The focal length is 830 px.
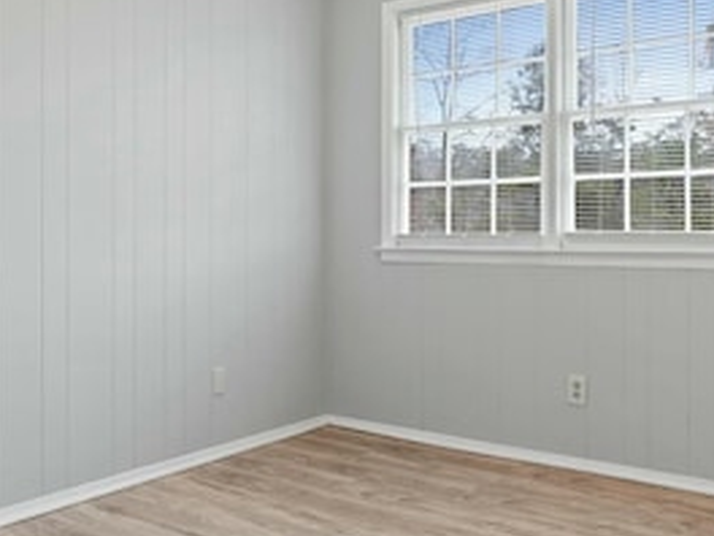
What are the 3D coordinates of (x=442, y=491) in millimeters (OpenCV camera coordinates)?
(353, 920, 3489)

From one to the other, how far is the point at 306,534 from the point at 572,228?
182cm

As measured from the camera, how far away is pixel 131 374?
11.8 feet

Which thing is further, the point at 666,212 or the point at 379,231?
the point at 379,231

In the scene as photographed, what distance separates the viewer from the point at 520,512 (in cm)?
322

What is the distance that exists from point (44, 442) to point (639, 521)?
7.48 feet

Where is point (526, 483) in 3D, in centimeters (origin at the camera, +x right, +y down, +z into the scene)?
(72, 91, 359)

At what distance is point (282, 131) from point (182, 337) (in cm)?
124

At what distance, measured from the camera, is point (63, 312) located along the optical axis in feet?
10.9

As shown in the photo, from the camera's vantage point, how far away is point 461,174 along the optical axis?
13.9ft

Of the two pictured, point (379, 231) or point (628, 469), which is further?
point (379, 231)

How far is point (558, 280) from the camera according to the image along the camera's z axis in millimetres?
3828

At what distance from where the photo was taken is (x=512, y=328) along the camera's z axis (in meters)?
3.98

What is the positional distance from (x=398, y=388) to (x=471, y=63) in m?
1.71

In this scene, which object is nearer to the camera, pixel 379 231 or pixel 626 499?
pixel 626 499

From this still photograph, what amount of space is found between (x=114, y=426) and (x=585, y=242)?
2201 mm

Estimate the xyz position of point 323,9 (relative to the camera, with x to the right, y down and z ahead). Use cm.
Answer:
(-19, -145, 462)

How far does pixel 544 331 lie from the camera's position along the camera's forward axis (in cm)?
387

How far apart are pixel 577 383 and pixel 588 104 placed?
1.26 m

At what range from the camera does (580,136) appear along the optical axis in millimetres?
3803

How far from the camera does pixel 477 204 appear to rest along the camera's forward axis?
13.7 ft
